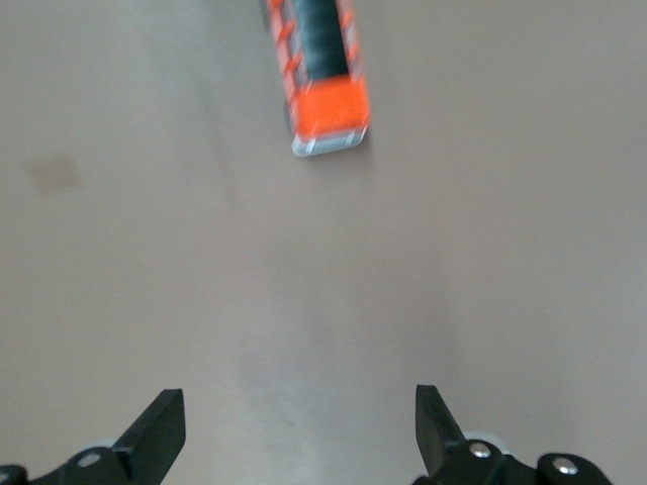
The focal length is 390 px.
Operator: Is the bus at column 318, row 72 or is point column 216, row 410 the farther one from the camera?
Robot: Point column 216, row 410 is further.
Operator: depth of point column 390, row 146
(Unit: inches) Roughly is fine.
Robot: The camera is 12 inches from point column 390, row 146.
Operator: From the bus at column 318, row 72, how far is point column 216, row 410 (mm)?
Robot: Around 256 millimetres.
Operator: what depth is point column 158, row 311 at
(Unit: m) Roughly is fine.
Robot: 0.29 metres.
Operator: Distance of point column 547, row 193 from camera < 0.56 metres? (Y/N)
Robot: Y
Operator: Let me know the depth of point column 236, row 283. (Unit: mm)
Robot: Roughly 292 millimetres from the viewpoint.
